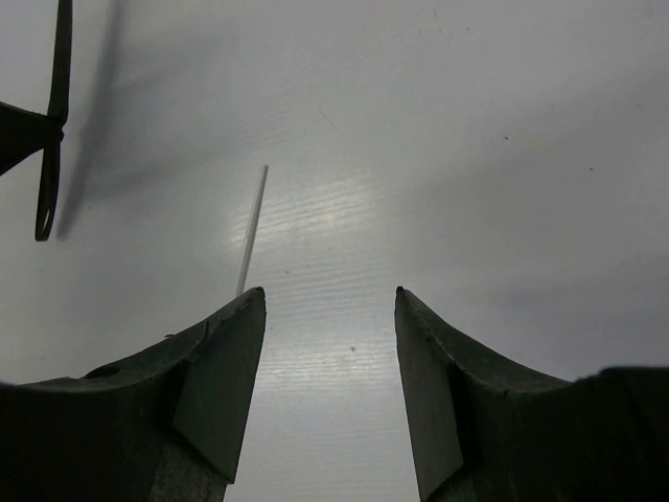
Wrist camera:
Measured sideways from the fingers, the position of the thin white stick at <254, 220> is 6 centimetres left.
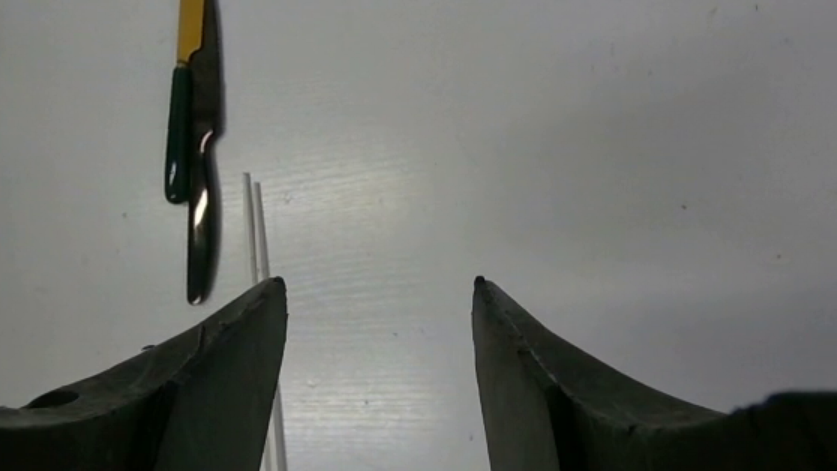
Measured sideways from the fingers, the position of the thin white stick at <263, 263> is 7 centimetres left.
